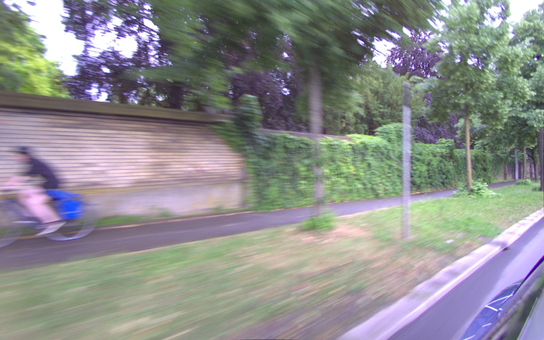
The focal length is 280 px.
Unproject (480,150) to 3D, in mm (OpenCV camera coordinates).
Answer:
(17749, -1272, 23491)

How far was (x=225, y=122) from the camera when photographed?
805 centimetres

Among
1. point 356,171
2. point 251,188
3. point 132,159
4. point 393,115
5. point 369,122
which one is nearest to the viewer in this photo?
point 132,159

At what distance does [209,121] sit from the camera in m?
7.73

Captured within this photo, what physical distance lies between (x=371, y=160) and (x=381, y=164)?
120 cm

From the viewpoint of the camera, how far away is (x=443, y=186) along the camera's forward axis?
59.2ft

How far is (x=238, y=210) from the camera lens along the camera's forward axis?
792 cm

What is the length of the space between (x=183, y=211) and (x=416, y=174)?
12.7 metres

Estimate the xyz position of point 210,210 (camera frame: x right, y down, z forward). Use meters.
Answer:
(-1.60, 1.17, 7.76)

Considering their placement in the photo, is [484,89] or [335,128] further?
[335,128]

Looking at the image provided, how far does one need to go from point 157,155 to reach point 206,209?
1.93 meters

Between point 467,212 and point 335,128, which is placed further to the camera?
point 335,128

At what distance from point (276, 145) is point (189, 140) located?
299 cm

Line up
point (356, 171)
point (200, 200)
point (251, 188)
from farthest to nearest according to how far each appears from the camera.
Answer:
point (356, 171) > point (251, 188) > point (200, 200)

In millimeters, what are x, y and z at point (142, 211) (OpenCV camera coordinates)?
(-2987, 1012, 6658)

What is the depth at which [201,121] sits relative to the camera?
761cm

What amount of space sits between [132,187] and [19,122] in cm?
233

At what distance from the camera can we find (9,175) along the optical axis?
17.2 ft

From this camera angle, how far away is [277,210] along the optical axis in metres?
8.41

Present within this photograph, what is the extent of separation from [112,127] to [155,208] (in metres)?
2.04

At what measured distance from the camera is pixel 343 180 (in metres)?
11.5

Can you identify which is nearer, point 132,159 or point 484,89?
point 132,159

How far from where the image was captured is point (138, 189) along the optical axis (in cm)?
660
